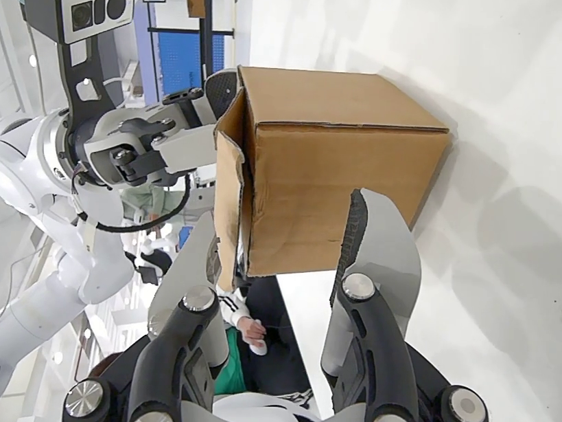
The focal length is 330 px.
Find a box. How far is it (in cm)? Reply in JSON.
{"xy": [299, 140], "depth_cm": 12.2}
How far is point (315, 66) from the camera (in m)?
0.287
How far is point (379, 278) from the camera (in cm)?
8.9
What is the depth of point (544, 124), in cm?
9.7
